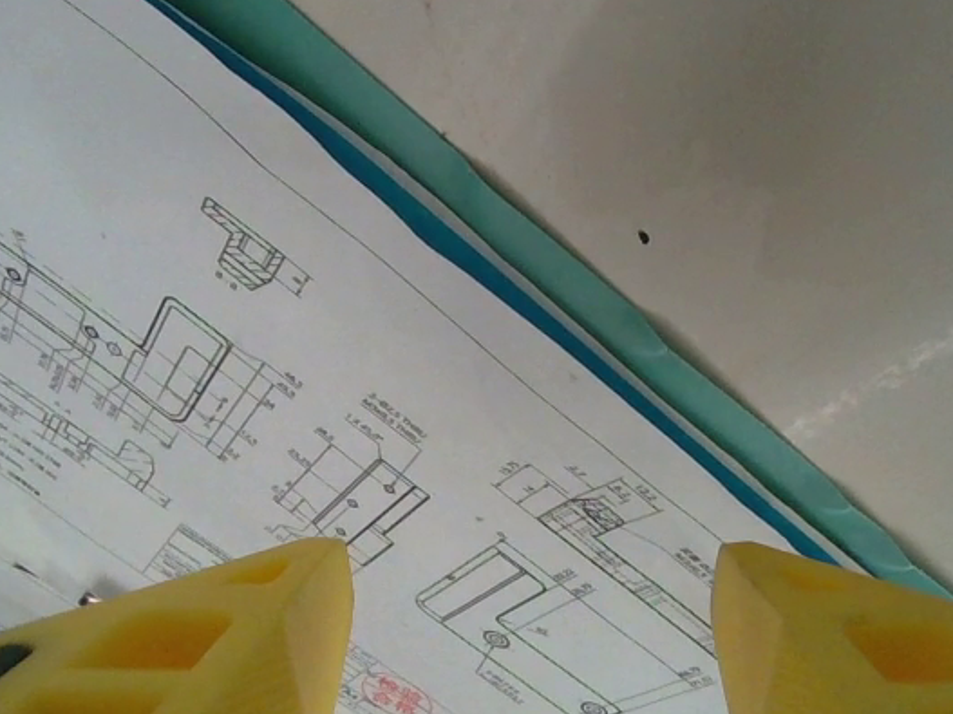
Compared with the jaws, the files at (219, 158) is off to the left.
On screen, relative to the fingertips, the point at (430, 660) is lower.
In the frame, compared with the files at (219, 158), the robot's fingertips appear lower.
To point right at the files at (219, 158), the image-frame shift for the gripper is up.
